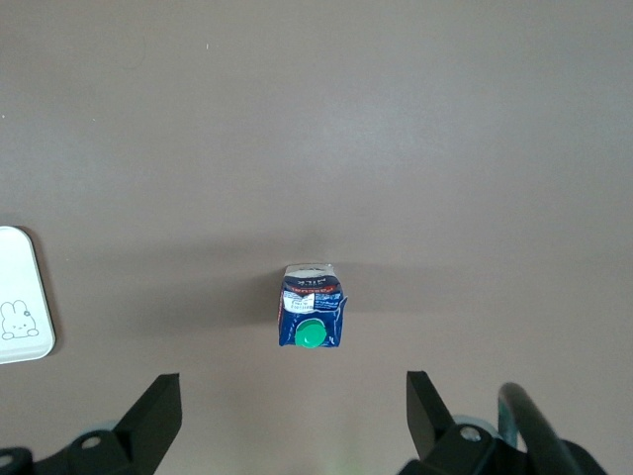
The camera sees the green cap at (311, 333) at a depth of 416 millimetres.
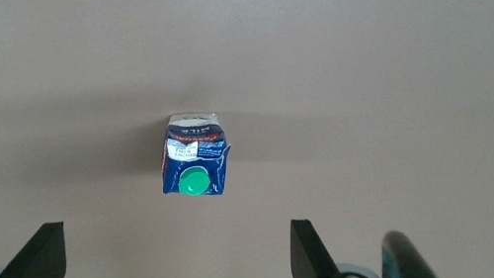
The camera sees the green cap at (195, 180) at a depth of 419 millimetres.
